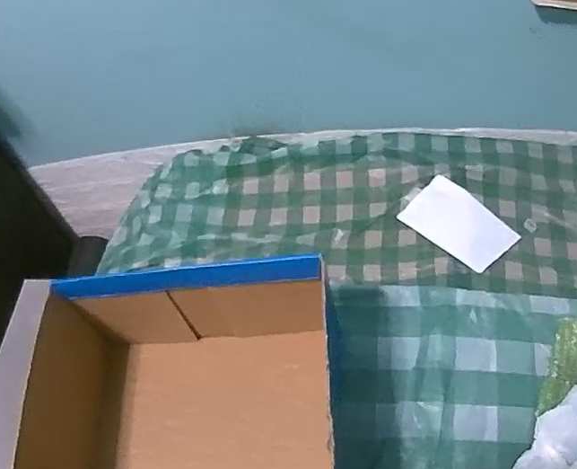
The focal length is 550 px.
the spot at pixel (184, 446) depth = 0.423 m
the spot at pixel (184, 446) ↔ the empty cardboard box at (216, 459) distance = 0.032 m
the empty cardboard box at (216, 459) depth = 0.410 m
